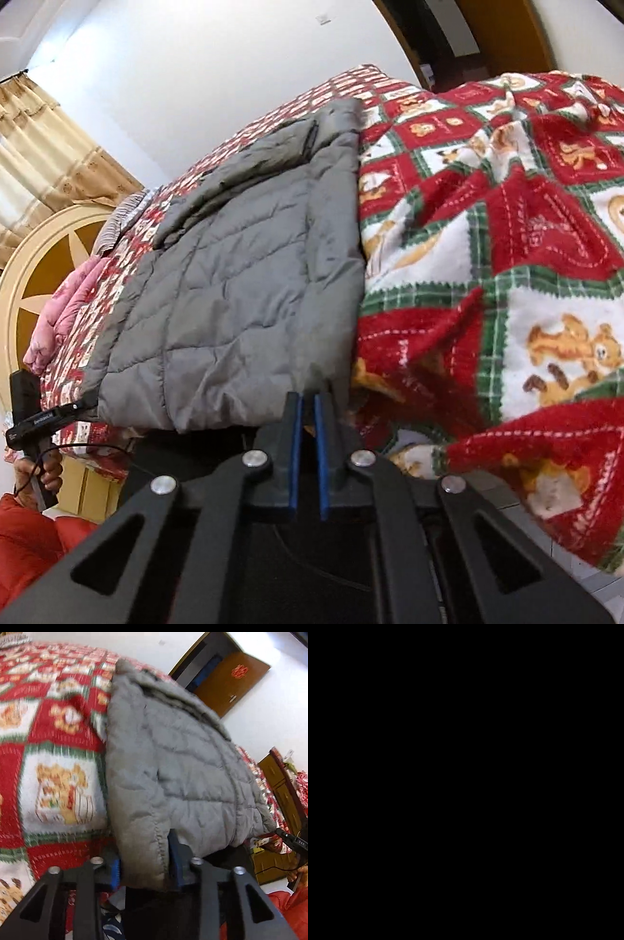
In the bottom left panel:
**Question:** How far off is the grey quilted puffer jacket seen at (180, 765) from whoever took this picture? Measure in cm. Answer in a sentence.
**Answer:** Seen from the camera, the grey quilted puffer jacket seen at (180, 765) lies at a depth of 19.2 centimetres.

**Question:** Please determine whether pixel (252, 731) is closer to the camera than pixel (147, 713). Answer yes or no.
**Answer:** No

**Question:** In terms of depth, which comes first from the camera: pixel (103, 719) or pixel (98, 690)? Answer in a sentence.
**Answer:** From the camera's viewpoint, the closer of pixel (103, 719) and pixel (98, 690) is pixel (103, 719).

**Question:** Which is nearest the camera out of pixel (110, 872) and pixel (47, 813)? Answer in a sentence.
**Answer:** The nearer to the camera, of pixel (110, 872) and pixel (47, 813), is pixel (110, 872).

